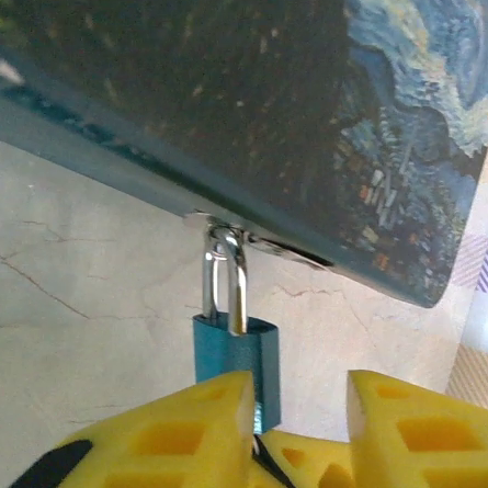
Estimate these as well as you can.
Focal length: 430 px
- What's the forward offset of the padlock near (x=233, y=341) from the fingertips along the tool axis? Measure in cm. Tell me briefly.
- About 0.7 cm.
- does the gripper need to shift right to line up with the padlock near (x=233, y=341)
- No.
